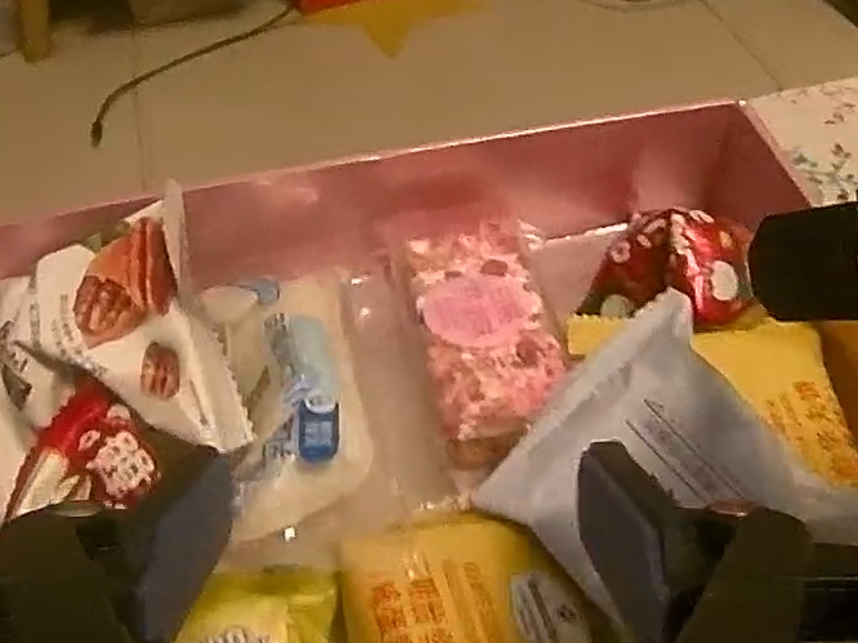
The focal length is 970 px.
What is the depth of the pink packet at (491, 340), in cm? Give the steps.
Real size ≈ 3.2 cm
Opposite edges: (426, 357), (552, 326)
Size in the image = sqrt((552 - 426)^2 + (357 - 326)^2) = 130 px
Depth = focal length * real size / size in the image = 970 * 3.2 / 130 = 23.9 cm
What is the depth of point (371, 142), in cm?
84.5
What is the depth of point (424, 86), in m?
0.895
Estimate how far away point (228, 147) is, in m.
0.853
